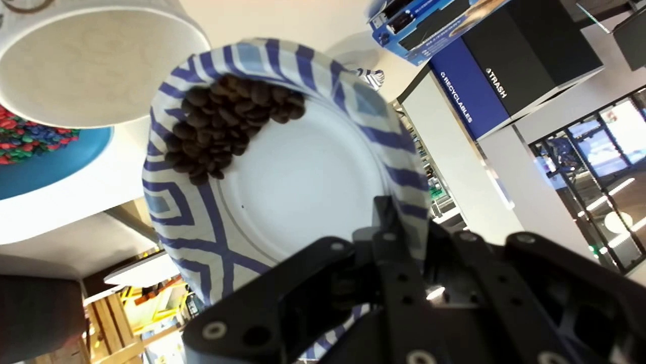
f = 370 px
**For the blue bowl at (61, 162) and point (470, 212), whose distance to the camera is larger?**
point (470, 212)

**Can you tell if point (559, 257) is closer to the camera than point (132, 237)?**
yep

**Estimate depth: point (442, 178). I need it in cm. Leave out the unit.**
313.5

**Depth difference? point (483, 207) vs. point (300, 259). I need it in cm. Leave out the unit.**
270.4

